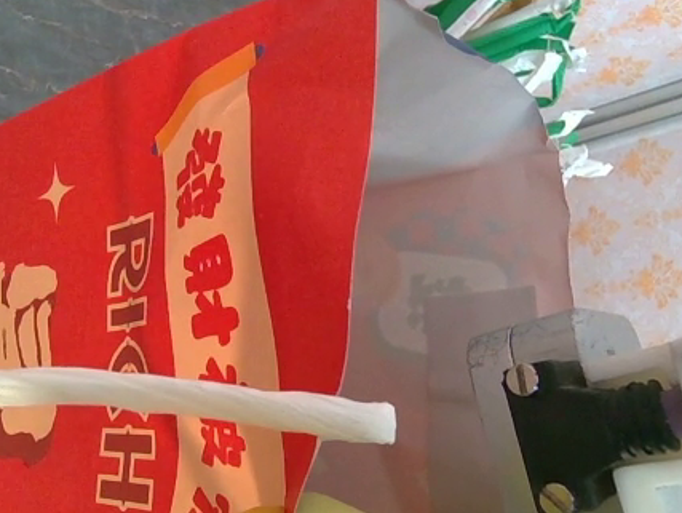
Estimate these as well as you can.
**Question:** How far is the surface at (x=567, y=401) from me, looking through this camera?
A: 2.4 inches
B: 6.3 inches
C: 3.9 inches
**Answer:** C

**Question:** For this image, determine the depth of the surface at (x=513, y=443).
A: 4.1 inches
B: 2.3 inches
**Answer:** A

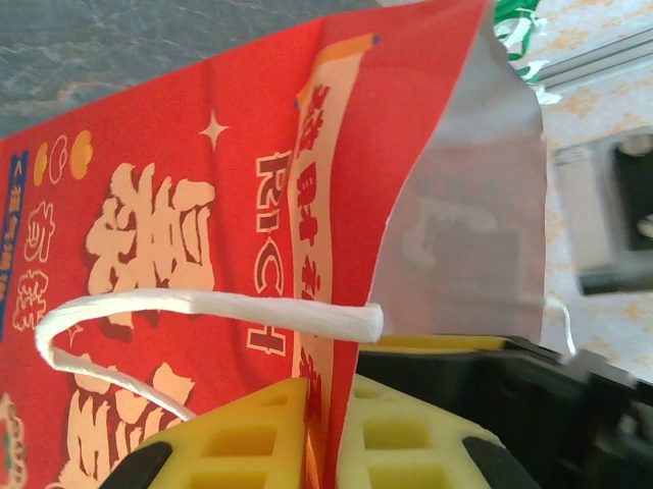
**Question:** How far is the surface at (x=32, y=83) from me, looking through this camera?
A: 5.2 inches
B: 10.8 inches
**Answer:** B

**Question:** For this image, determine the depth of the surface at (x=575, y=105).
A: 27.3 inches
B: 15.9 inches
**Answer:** A

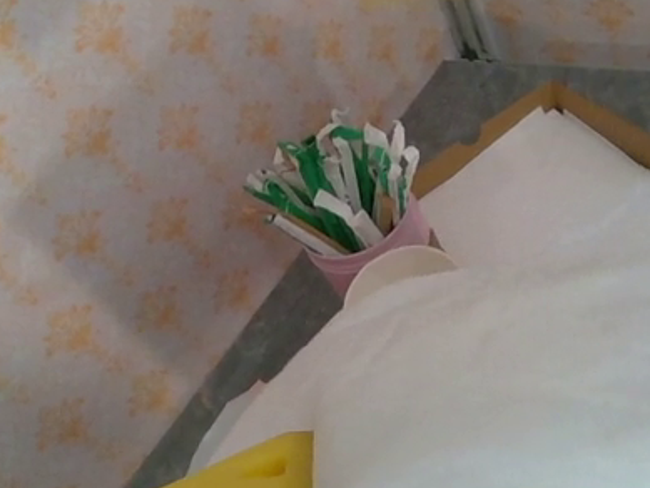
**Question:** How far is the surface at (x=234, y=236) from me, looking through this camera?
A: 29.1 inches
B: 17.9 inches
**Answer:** A

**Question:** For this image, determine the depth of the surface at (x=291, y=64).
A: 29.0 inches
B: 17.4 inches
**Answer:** A

